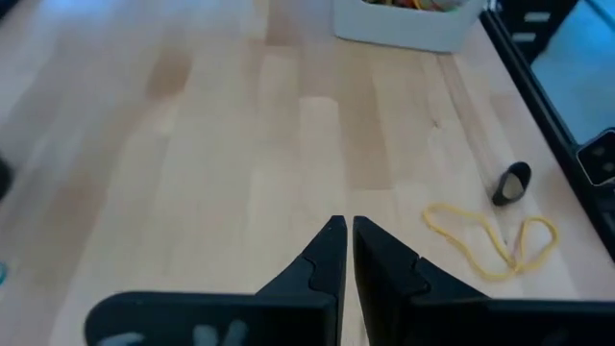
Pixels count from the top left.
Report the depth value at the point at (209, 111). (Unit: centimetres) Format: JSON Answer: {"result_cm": 36.0}
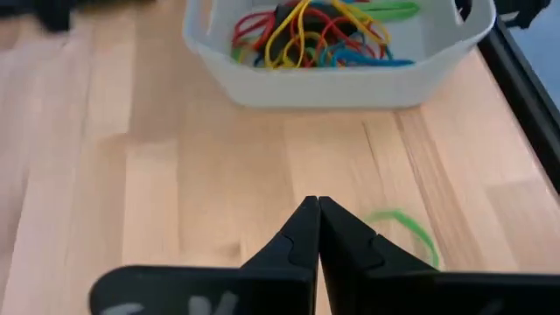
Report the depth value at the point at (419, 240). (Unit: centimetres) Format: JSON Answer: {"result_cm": 20.1}
